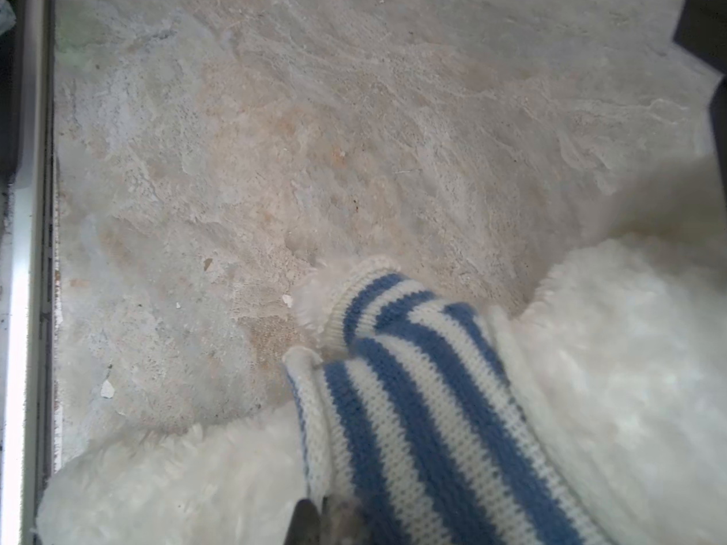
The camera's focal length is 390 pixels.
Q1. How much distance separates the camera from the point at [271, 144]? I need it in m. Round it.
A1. 0.27 meters.

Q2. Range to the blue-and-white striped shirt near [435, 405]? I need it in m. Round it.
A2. 0.11 meters.

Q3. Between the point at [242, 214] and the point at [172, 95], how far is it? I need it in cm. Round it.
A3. 9 centimeters.

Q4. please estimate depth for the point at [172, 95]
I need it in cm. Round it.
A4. 25 centimeters.

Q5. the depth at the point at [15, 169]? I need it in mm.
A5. 198 millimeters.

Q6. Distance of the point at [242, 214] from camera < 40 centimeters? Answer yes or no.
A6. Yes.

